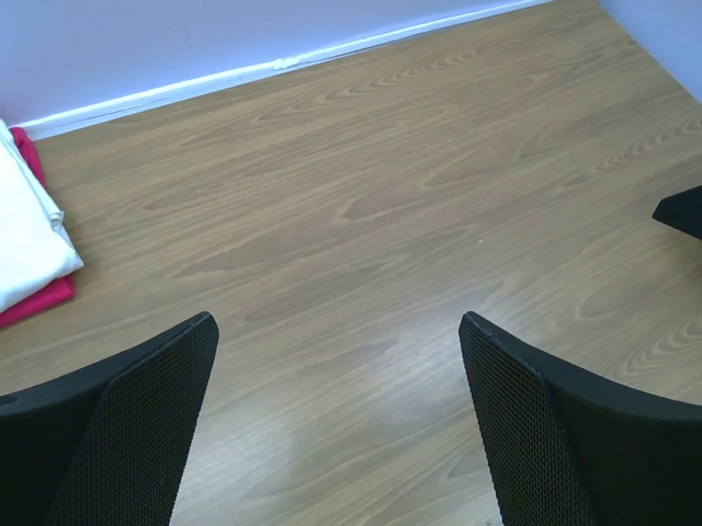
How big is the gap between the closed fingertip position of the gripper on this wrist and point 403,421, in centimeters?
28.0

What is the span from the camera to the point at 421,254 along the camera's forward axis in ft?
1.544

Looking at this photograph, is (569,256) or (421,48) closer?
(569,256)

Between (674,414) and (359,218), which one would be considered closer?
(674,414)

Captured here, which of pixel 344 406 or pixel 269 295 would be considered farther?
pixel 269 295

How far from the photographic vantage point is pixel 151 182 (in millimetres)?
485

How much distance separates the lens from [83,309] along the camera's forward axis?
0.418m

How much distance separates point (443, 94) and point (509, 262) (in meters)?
0.254

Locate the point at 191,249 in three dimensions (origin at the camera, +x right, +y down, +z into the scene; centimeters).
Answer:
(-17.2, -2.0, 45.3)

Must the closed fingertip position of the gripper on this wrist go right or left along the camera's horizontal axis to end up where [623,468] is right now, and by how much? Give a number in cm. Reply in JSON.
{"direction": "right", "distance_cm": 4.4}

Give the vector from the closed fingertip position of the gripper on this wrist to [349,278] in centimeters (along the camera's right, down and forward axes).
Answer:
(0.2, -0.8, 30.3)

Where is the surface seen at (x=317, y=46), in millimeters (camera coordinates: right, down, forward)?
(-51, -310, 597)

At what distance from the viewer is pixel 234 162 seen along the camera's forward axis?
504 mm

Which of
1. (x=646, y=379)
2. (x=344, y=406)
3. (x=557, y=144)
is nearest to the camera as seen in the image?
(x=344, y=406)

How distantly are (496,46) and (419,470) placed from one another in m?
0.584

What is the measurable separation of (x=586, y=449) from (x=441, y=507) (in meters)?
0.350

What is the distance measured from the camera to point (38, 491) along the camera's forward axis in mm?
67

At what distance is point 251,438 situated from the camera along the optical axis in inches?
14.95

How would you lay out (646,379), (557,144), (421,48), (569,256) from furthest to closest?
(421,48) → (557,144) → (569,256) → (646,379)

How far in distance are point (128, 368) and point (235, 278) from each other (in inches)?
14.04

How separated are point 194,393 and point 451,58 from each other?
2.019 ft

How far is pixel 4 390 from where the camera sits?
38.1 centimetres

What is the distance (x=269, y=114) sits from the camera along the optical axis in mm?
539

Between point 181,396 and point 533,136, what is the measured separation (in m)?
0.560

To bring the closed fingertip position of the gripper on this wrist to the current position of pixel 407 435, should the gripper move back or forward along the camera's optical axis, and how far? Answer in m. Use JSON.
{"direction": "forward", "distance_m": 0.242}

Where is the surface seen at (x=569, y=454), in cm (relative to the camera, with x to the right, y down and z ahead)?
(3.8, 3.3, 7.4)

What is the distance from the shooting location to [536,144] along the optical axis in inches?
21.69
